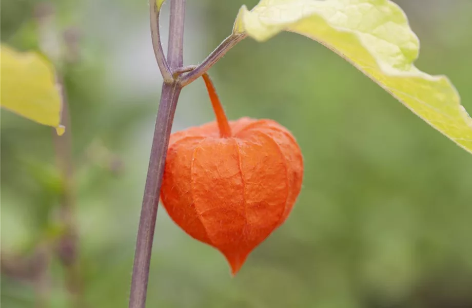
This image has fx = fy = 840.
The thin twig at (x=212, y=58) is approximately 3 mm in width.
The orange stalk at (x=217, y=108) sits 297 mm from the camera.
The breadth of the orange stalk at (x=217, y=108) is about 3 mm.
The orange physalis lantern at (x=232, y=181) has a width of 45 mm.
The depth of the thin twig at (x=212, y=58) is 247 mm.
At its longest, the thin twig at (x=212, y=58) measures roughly 24 mm.
